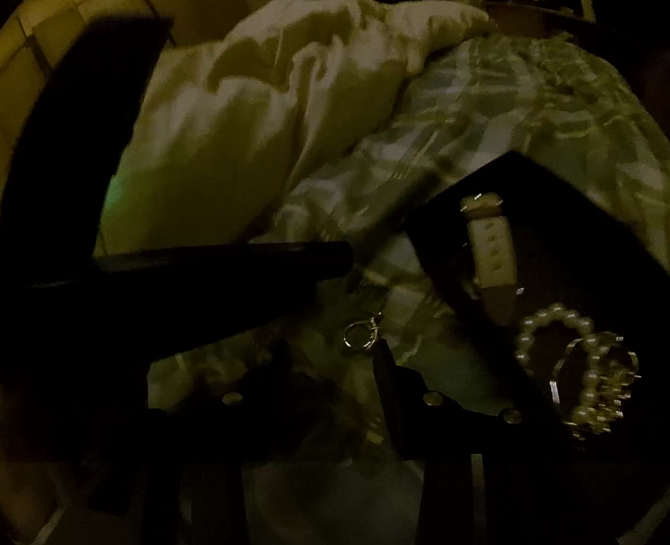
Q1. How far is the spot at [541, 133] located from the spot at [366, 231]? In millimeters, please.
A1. 169 mm

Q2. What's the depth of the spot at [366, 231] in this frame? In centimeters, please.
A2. 17.7 cm

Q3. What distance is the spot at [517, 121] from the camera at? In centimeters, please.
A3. 16.5 cm

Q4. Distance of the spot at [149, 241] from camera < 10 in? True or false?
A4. true

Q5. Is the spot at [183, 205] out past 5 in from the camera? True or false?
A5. true

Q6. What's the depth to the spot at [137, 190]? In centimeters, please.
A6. 16.5 cm

